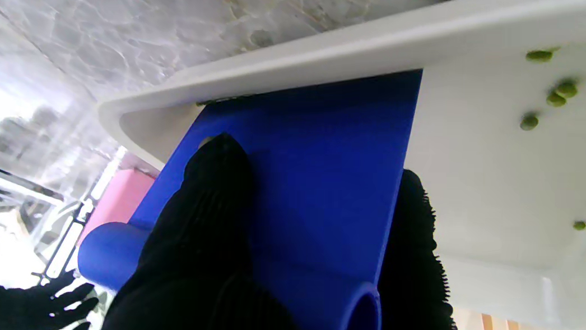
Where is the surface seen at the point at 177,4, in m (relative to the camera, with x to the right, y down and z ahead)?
(-0.046, -0.064, 0.124)

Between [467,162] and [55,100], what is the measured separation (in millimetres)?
302

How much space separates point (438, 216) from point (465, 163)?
0.256 ft

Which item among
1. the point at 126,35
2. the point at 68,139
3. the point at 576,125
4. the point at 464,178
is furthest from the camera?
the point at 68,139

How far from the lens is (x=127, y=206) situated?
0.353 m

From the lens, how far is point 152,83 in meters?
0.182

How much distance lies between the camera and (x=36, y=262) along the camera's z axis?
52.48 inches

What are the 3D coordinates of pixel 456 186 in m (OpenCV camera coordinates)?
(0.095, 0.012, 0.181)

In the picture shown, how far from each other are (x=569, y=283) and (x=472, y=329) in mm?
247

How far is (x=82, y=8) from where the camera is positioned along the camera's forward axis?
0.141 meters

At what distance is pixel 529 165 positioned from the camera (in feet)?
0.481

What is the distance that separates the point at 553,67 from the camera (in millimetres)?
103

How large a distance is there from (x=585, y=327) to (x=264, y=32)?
307mm

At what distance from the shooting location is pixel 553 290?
24.7cm

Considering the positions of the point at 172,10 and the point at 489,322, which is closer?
the point at 172,10

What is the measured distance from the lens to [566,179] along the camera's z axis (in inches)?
5.82

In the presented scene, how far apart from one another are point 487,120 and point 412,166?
5.1 centimetres

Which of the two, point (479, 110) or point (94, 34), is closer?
point (479, 110)

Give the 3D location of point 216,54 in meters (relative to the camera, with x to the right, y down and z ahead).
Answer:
(-0.036, -0.051, 0.143)

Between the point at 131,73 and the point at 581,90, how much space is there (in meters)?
0.206

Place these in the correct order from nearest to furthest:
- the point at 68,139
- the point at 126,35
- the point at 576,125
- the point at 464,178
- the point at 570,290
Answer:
1. the point at 576,125
2. the point at 126,35
3. the point at 464,178
4. the point at 570,290
5. the point at 68,139

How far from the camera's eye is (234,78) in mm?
101

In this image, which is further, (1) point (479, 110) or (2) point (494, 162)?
(2) point (494, 162)
